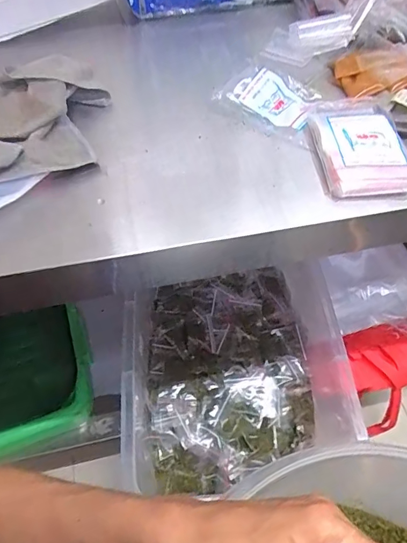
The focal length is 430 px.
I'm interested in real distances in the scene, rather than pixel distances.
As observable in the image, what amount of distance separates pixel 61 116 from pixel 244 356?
1.724 ft

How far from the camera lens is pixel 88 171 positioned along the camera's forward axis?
16.39 inches

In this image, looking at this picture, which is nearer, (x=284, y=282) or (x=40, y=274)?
(x=40, y=274)

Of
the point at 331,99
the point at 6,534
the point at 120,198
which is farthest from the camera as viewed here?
the point at 331,99

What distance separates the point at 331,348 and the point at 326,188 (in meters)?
0.491

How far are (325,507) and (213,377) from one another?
1.835 feet

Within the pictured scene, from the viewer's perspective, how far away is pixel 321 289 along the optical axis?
86.5cm

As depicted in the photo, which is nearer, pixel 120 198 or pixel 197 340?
pixel 120 198

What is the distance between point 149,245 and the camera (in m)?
0.364

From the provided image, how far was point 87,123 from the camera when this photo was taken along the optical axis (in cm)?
48.1

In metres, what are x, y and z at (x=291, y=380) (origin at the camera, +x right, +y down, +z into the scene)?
(0.163, 0.200, 0.805)

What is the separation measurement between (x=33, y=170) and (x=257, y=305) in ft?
1.865

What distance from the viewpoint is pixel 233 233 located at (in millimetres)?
375

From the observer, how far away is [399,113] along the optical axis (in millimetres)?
449

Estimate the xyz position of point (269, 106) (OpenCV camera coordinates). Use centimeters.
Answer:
(7.3, -18.3, 46.2)

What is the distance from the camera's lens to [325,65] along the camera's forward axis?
53.2 centimetres

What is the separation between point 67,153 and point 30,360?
67.1cm

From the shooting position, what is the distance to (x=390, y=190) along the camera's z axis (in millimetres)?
384

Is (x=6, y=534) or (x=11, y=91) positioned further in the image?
(x=11, y=91)

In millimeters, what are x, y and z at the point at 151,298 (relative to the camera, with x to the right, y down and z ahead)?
(-101, 52, 846)

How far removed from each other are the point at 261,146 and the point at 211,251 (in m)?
0.139

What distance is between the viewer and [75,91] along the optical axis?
469 millimetres

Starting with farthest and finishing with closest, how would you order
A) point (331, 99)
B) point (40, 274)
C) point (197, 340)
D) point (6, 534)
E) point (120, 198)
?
point (197, 340)
point (331, 99)
point (120, 198)
point (40, 274)
point (6, 534)
